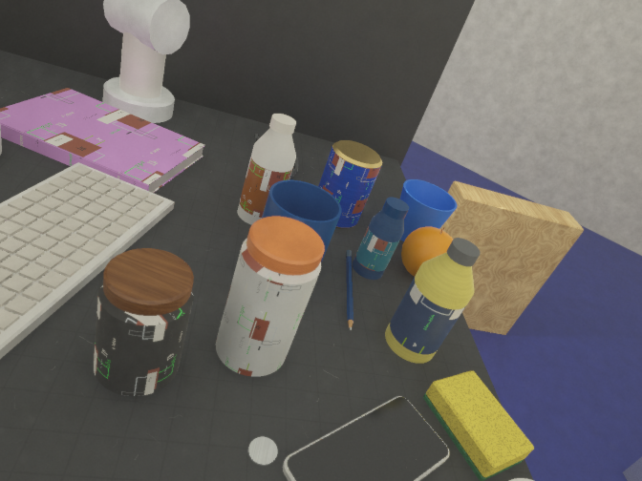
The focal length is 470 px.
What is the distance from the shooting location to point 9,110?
2.107 feet

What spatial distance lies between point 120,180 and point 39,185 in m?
0.087

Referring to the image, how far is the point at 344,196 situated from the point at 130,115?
1.163 feet

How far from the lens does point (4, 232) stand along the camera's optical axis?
0.472 m

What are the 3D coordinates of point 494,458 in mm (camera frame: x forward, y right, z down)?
(413, 154, 193)

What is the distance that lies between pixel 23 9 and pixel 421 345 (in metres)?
0.809

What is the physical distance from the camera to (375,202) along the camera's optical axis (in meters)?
0.797

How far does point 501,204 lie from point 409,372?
1.266 metres

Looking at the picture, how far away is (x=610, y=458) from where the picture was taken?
1610mm

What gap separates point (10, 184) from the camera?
0.555 metres

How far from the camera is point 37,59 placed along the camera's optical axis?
83.1 centimetres

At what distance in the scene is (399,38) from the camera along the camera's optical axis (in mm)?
840

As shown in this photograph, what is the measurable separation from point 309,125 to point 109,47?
36.6cm

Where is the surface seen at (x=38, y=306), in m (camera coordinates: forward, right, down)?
(0.418, -0.240, 0.057)

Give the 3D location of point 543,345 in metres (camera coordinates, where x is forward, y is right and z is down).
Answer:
(2.019, 0.968, 0.459)

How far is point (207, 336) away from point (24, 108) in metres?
0.440

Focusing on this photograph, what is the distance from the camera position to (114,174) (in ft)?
1.990

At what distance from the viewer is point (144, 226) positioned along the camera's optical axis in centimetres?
54.7
